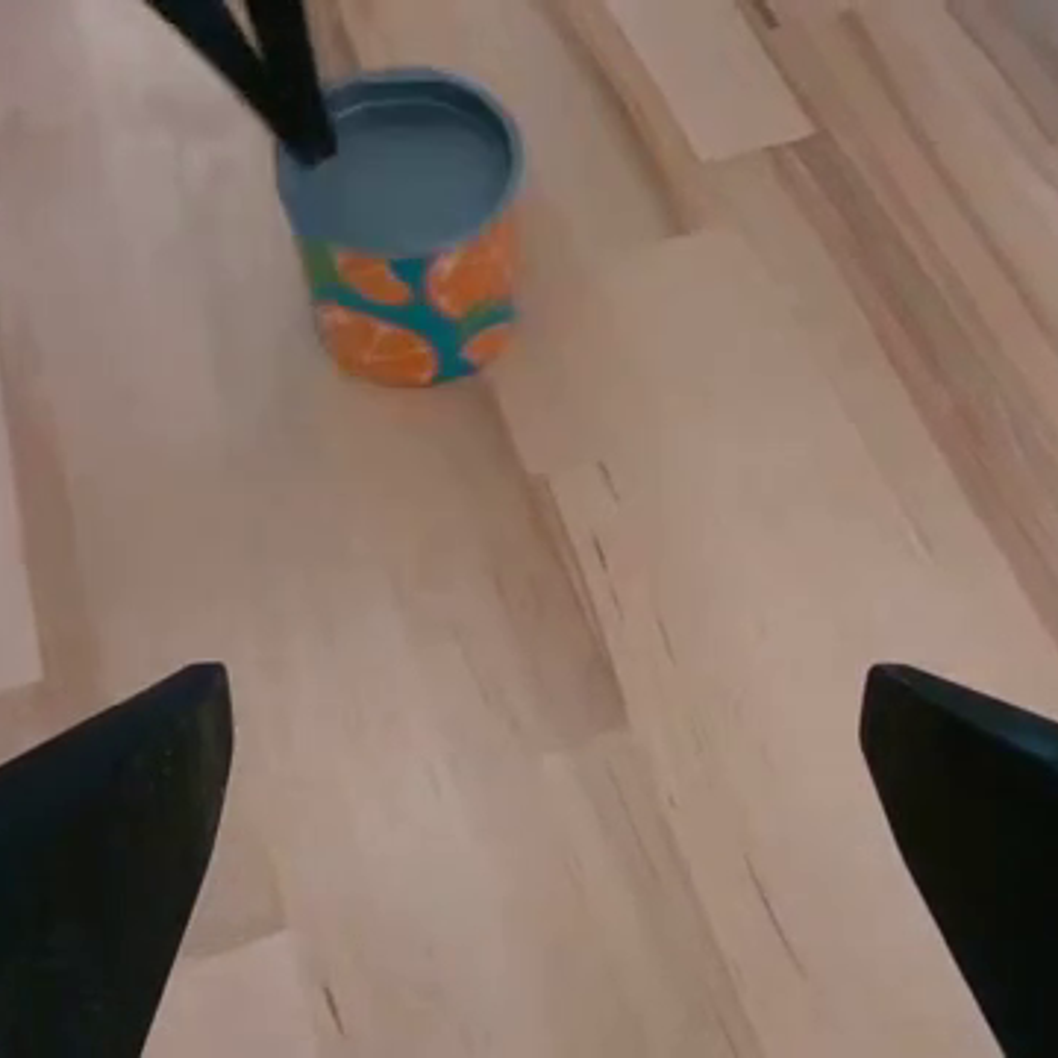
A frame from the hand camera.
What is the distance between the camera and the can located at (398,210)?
The depth is 0.240 meters.
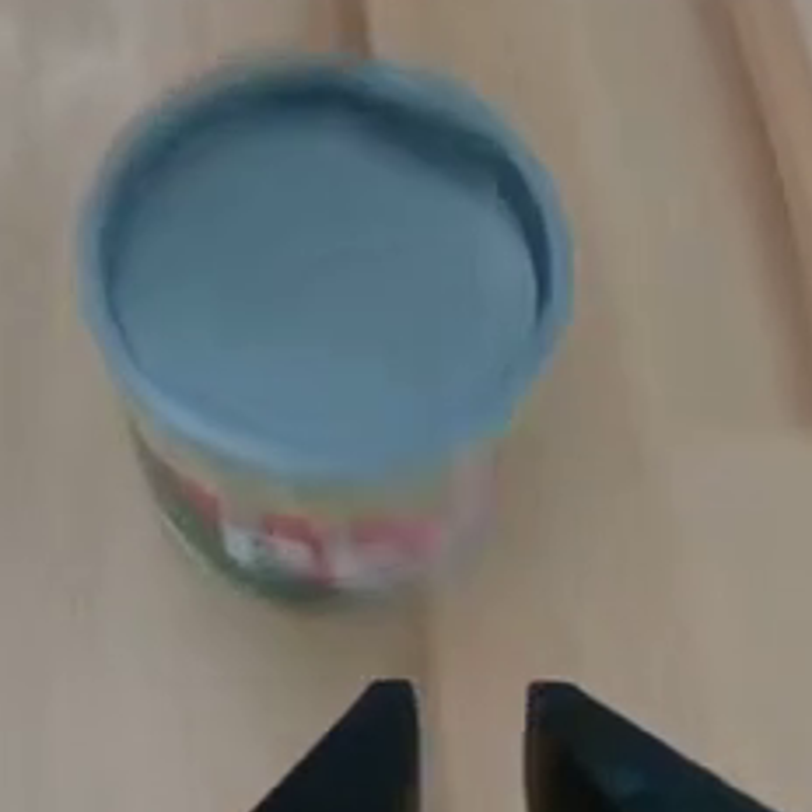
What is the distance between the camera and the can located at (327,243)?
The depth is 0.154 meters.
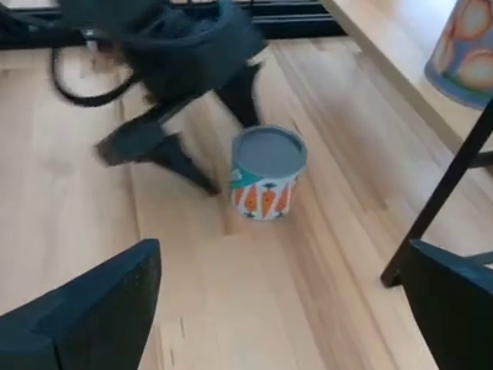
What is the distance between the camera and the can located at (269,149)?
The depth is 0.347 meters.
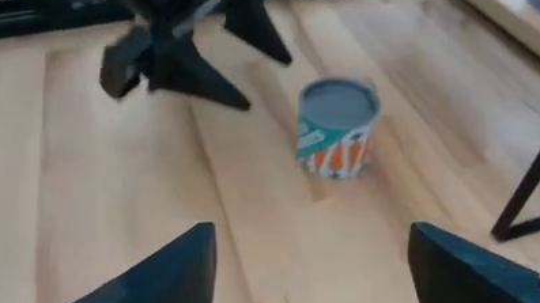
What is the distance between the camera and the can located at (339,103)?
The depth is 0.356 meters.
